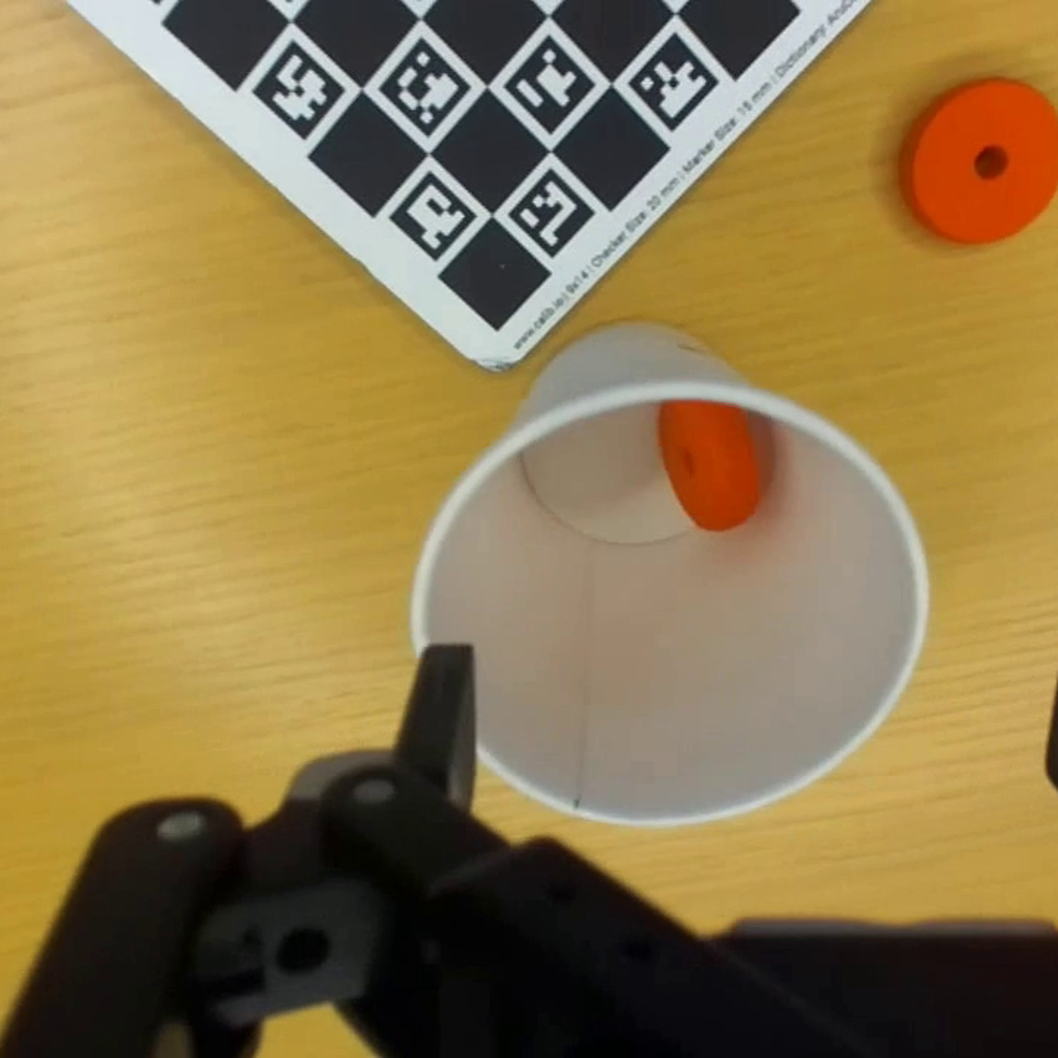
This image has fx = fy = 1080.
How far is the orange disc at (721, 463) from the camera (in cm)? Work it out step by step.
True size ~ 2.4 cm
Opposite edges: (664, 469), (761, 460)
Size in pixels = sqrt((761 - 664)**2 + (469 - 460)**2) = 97 px
Distance from the camera = focal length * true size / size in pixels = 1080 * 2.4 / 97 = 26.7 cm
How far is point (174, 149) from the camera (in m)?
0.260
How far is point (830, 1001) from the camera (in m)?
0.086
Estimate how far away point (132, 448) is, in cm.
29.1
